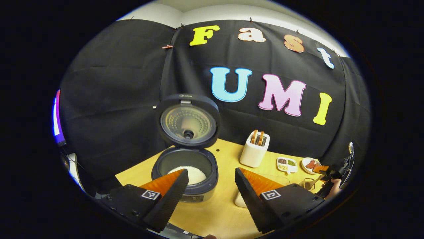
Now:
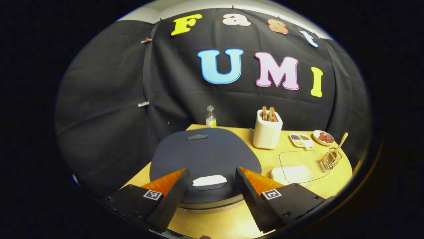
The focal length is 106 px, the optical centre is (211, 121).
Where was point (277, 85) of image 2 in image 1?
[278, 109]
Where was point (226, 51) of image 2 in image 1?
[236, 70]
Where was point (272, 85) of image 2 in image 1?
[274, 109]
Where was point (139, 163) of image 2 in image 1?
[145, 154]
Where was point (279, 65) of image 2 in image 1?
[284, 89]
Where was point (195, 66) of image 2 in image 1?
[207, 81]
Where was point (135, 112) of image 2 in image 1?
[149, 112]
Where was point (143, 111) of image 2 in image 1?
[156, 113]
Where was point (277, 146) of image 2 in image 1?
[260, 166]
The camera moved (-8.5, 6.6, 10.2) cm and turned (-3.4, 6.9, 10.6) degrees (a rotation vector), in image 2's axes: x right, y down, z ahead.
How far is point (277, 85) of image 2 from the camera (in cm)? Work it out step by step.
In image 1: (278, 109)
Lens distortion: too large to triangulate
Depth ≈ 62.1 cm
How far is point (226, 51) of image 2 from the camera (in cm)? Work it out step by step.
In image 1: (236, 70)
Lens distortion: too large to triangulate
Depth ≈ 60.9 cm
